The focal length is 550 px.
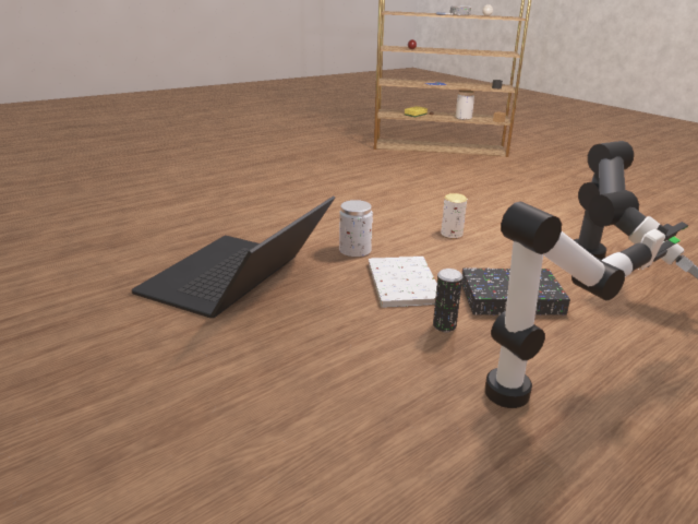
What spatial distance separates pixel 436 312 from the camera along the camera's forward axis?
1.19 meters

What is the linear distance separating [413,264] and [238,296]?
1.506 ft

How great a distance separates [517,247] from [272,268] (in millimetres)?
687

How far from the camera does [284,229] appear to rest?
1199 millimetres

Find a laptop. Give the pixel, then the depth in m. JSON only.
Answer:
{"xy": [219, 263], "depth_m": 1.445}

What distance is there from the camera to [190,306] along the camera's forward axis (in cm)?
126.2

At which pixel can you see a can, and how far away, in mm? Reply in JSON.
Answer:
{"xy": [447, 299], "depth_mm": 1156}

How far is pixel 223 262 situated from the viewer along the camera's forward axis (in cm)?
145.1

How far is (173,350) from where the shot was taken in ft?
3.72

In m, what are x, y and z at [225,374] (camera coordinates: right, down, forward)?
(-0.236, 0.216, 1.066)

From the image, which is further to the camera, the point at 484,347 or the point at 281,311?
the point at 281,311

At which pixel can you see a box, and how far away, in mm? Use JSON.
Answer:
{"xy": [494, 289], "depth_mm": 1279}

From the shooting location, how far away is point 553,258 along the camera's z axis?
89.1 cm

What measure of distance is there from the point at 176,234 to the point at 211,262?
9.73 inches

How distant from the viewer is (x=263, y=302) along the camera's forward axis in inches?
51.19

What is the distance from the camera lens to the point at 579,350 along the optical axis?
1140 mm

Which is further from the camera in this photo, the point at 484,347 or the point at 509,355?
the point at 484,347

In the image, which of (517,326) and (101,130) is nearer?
(517,326)

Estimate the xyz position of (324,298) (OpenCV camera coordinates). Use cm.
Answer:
(-5.8, 8.7, 132.0)

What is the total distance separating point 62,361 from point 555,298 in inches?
41.21
